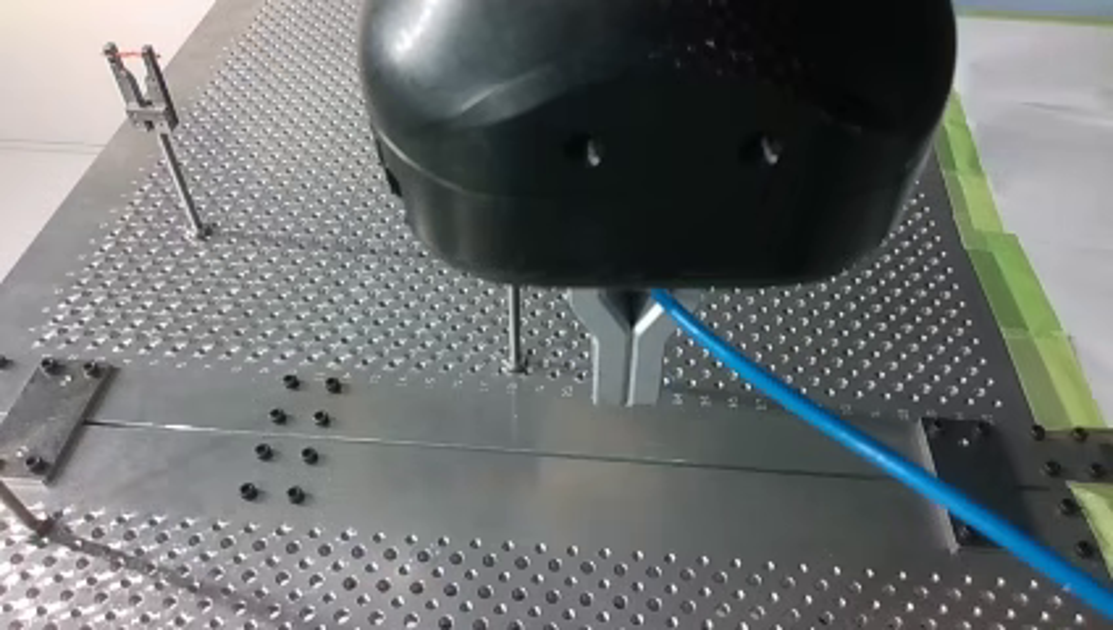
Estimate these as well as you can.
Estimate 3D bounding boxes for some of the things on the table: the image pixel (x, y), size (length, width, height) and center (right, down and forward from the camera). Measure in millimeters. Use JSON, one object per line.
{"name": "metal post", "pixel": [515, 363], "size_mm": [21, 12, 62], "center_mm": [-28, 13, 570]}

